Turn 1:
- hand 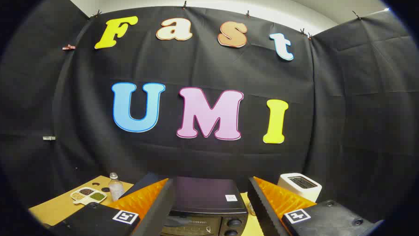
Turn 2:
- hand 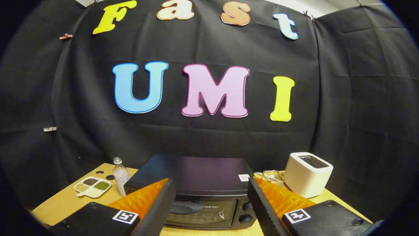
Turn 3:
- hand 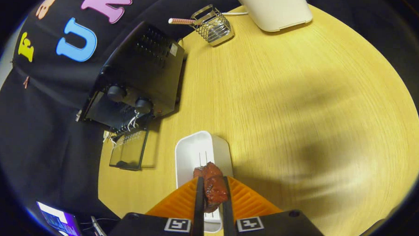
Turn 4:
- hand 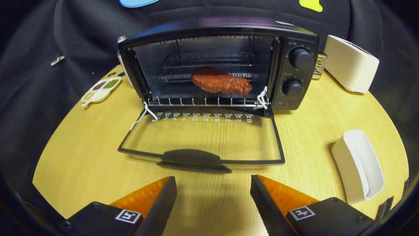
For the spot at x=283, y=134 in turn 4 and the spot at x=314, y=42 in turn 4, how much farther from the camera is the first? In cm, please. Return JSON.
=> {"value_cm": 9.9}
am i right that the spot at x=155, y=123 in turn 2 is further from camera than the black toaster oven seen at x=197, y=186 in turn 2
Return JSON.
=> {"value": true}
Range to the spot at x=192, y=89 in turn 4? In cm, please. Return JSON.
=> {"value_cm": 31.5}
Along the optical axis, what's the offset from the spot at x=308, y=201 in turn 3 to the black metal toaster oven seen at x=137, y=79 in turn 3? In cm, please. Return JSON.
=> {"value_cm": 14.9}
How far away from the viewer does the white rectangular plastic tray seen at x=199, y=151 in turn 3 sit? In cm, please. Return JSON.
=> {"value_cm": 23.5}
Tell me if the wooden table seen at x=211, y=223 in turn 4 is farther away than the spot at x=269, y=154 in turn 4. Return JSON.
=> {"value": false}
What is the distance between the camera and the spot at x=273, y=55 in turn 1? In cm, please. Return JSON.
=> {"value_cm": 94.8}
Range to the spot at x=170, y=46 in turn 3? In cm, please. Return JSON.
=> {"value_cm": 38.0}
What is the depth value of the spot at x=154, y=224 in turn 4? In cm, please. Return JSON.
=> {"value_cm": 7.0}
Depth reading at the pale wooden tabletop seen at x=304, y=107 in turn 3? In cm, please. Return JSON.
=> {"value_cm": 16.9}
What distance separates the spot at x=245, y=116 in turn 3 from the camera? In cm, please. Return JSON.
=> {"value_cm": 22.3}
